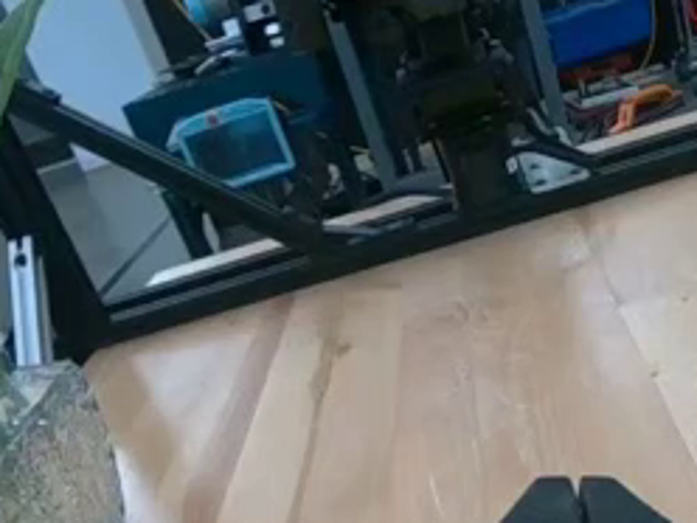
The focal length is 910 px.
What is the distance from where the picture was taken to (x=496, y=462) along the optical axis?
0.42 meters

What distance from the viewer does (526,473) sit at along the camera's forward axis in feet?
1.33

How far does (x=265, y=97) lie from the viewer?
2968mm

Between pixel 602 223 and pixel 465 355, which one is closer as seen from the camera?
pixel 465 355

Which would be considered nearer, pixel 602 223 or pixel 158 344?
pixel 602 223

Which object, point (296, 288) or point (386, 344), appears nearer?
point (386, 344)

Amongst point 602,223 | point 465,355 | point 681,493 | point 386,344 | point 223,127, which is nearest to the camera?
point 681,493

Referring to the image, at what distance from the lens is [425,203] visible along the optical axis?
0.78 meters

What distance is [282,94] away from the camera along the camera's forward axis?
9.726 feet

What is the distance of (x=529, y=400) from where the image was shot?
0.47 m

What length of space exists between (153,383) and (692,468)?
42.6 cm

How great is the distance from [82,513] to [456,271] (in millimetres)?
326

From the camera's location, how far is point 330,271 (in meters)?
0.76

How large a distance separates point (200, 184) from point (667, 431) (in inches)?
18.44

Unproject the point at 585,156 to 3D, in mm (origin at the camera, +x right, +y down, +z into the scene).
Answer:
(201, -89, 757)

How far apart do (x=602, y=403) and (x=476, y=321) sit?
0.16 metres

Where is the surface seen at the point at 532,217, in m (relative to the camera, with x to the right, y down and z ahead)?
(0.150, -0.035, 0.728)

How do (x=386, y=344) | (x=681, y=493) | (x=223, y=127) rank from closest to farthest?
(x=681, y=493) → (x=386, y=344) → (x=223, y=127)

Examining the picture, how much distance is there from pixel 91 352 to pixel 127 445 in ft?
0.73

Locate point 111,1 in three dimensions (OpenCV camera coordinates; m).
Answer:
(-1.165, -1.298, 5.006)

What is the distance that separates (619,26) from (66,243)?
4.37 meters

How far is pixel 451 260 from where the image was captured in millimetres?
709

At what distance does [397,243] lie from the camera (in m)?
0.75
